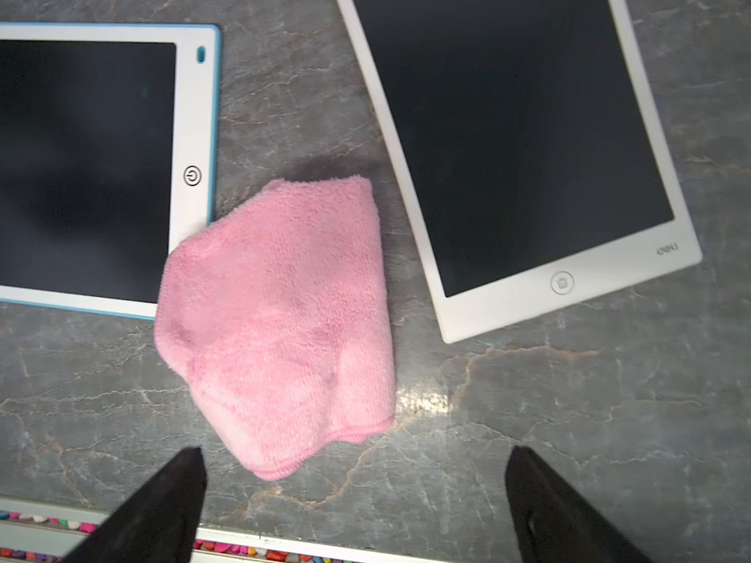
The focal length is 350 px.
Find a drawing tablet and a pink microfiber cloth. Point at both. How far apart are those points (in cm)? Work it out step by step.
Drawing tablet: at (40, 133), depth ≈ 25.4 cm
Pink microfiber cloth: at (271, 323), depth ≈ 19.2 cm
Offset across the image ≈ 21.7 cm
Depth offset = 25.4 - 19.2 = 6.2 cm
Distance = √(offset across the image² + depth offset²) = √(21.7² + 6.2²) = 22.6 cm
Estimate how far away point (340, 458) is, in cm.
24.7
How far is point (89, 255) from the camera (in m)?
0.26
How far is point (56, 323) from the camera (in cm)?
26.5
